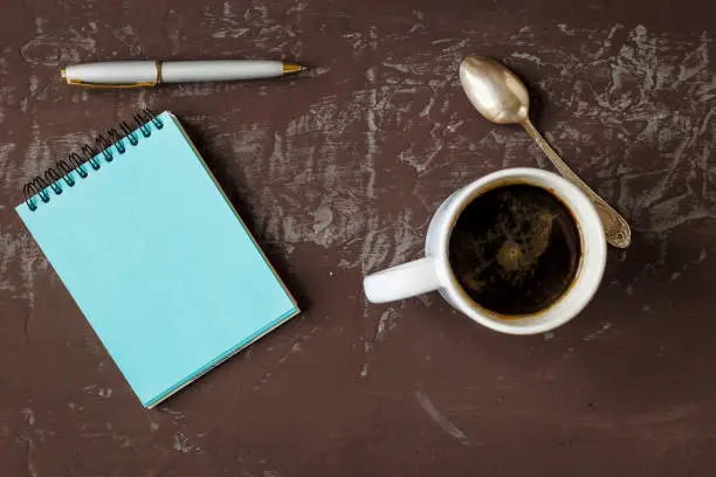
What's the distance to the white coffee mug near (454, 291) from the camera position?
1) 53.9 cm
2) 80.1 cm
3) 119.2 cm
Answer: 1
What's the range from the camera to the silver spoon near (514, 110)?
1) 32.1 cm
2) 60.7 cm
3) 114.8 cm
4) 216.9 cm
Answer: 2
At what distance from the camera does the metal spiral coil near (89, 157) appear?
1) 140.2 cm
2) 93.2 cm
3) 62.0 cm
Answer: 3
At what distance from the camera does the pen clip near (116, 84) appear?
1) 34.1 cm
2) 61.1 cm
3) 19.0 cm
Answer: 2
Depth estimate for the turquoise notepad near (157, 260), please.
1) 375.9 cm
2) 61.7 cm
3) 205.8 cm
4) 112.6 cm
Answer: 2
